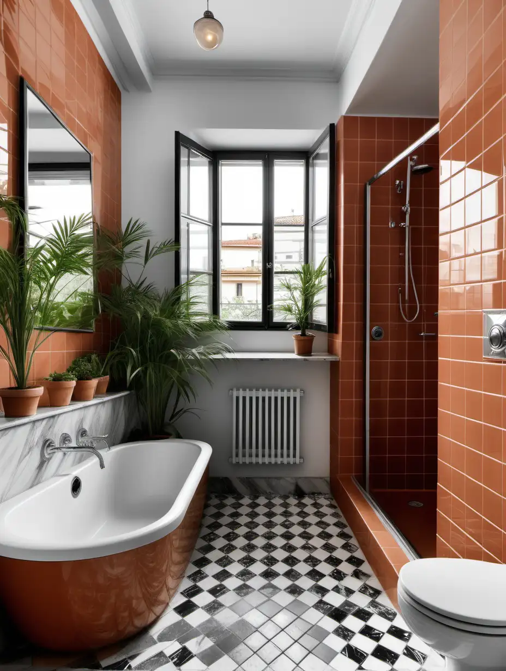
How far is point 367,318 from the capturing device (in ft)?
9.00

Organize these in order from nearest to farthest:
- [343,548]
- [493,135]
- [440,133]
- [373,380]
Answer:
[493,135]
[440,133]
[343,548]
[373,380]

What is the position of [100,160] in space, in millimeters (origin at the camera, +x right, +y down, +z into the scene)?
(-933, -1070, 2572)

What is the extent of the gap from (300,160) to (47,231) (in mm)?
2108

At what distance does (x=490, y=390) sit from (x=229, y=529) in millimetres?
1748

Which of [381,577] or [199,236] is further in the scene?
[199,236]

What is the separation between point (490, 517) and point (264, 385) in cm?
196

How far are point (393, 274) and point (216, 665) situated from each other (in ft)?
7.44

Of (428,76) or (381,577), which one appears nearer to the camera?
(381,577)

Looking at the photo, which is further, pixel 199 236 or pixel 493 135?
pixel 199 236

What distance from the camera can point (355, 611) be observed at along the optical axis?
67.1 inches

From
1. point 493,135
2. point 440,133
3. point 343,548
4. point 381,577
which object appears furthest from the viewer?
point 343,548

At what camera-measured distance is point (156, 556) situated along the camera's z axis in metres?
1.46

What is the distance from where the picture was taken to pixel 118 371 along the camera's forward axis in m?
2.59

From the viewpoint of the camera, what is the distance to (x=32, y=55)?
176 cm

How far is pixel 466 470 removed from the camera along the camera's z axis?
1338 mm

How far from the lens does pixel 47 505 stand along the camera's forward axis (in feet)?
5.20

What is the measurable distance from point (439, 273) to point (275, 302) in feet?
5.86

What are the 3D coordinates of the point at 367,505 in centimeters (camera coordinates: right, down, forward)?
(65, 97, 240)

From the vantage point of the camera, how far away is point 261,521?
8.34 ft

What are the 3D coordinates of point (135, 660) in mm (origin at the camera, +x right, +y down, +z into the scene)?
(-393, 1090, 1405)

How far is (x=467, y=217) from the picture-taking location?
134cm

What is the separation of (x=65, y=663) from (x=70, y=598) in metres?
0.32
